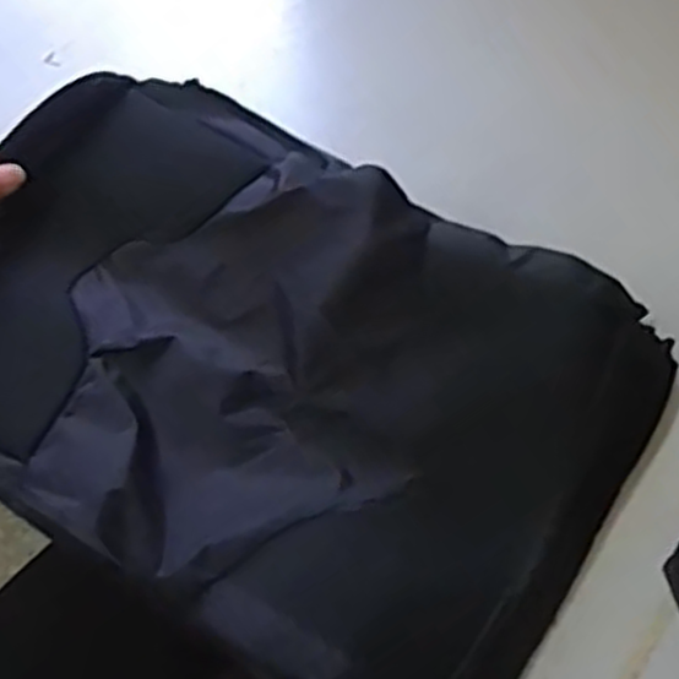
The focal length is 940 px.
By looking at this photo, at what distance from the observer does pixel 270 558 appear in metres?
0.506

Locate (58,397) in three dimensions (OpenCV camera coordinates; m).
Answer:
(-0.166, 0.035, 0.552)

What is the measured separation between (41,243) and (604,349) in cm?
35.7

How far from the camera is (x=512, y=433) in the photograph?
21.24 inches

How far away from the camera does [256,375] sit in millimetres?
564

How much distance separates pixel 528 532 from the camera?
1.686 feet

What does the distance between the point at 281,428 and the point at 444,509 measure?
107 mm

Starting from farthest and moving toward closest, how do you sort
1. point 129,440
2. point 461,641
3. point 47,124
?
point 47,124 → point 129,440 → point 461,641

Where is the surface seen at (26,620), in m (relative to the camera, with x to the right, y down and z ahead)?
(-0.214, 0.193, 0.632)

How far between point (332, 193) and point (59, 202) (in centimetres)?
18.4

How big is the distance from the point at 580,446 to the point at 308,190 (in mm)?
221

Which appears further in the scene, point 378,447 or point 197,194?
point 197,194

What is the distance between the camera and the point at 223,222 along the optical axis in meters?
0.597

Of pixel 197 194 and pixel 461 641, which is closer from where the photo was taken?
pixel 461 641

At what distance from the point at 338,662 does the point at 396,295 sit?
21.3cm

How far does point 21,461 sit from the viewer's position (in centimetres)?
53.5

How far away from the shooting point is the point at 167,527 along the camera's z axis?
51.7 centimetres

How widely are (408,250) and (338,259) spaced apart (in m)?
0.042

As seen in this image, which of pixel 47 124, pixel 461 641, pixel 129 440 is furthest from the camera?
pixel 47 124

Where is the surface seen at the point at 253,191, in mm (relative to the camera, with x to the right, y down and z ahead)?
(-54, -92, 600)

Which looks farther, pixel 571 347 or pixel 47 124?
pixel 47 124

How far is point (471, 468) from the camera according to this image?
0.539m

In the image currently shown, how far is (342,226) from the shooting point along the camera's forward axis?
566 mm
